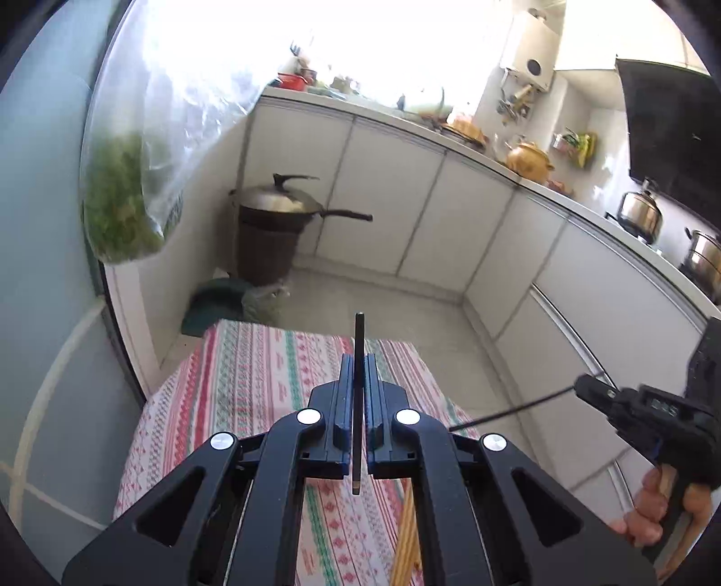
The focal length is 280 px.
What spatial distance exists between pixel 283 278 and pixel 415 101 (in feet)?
3.803

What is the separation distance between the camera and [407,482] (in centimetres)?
36.8

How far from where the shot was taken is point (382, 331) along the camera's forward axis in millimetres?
1135

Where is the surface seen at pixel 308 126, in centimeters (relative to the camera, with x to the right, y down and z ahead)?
(-20.4, -66.4, 94.3)

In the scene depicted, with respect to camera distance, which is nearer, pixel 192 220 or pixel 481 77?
pixel 192 220

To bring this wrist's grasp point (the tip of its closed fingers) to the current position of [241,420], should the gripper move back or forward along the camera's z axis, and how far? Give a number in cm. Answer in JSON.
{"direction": "forward", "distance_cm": 25.0}

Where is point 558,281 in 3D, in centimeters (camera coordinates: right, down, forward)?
(72.3, -4.6, 82.9)

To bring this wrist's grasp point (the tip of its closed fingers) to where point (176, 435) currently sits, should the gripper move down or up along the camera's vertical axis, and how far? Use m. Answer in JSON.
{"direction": "down", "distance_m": 0.178}

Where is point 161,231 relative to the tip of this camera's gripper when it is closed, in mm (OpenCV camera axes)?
(-140, -79, 24)

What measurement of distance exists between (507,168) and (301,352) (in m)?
1.177

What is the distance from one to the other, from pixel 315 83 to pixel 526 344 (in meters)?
1.735

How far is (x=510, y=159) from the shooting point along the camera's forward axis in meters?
1.078

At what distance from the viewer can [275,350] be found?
1.713 feet

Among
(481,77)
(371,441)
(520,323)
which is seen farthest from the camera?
(481,77)

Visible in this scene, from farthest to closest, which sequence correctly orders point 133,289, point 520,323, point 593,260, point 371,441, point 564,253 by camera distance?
point 520,323, point 564,253, point 593,260, point 133,289, point 371,441

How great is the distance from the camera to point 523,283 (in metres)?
1.017

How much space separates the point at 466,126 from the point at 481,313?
95.2 centimetres

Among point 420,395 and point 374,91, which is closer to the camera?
point 420,395

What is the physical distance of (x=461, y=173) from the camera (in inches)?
42.89

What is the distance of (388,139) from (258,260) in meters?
0.699

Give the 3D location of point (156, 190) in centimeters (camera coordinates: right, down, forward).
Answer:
(-14.1, -7.2, 14.4)

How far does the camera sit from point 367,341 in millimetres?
624

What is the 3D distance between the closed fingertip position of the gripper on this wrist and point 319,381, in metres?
0.390

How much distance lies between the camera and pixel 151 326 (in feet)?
1.867

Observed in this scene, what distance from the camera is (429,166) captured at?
106.8 centimetres

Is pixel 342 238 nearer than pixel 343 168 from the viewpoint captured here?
No

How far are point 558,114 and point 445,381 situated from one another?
5.420 ft
